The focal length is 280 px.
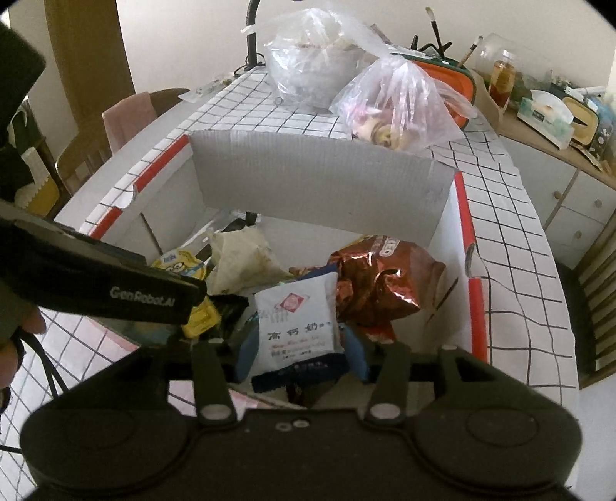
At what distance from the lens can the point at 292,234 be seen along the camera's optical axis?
308mm

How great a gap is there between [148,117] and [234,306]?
2.302 ft

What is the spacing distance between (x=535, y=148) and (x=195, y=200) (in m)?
0.718

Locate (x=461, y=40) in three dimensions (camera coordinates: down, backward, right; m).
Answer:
(-0.646, -0.549, 0.467)

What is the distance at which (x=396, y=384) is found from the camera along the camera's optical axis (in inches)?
2.63

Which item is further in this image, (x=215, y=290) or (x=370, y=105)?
(x=370, y=105)

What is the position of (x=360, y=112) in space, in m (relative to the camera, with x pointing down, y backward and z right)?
(-0.240, -0.411, 0.094)

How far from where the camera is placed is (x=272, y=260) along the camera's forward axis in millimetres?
246

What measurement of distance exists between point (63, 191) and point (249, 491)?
2108 millimetres

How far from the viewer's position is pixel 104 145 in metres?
0.605

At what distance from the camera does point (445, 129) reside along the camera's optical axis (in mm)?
355

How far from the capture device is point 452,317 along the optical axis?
0.171 m

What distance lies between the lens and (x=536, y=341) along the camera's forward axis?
214 mm

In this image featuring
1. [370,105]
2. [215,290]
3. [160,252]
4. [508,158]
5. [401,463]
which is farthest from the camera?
[508,158]

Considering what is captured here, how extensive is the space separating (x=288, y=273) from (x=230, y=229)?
0.264 ft

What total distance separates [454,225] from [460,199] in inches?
0.84

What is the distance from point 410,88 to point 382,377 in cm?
41.1

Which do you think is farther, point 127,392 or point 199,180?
point 199,180

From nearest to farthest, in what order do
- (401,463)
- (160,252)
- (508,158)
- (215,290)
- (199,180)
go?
(401,463)
(215,290)
(160,252)
(199,180)
(508,158)

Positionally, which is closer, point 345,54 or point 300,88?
point 345,54

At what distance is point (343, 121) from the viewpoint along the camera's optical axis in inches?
17.76

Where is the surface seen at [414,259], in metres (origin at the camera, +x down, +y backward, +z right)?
(-0.002, -0.173, 0.071)

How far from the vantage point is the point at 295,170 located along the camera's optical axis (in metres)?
0.269
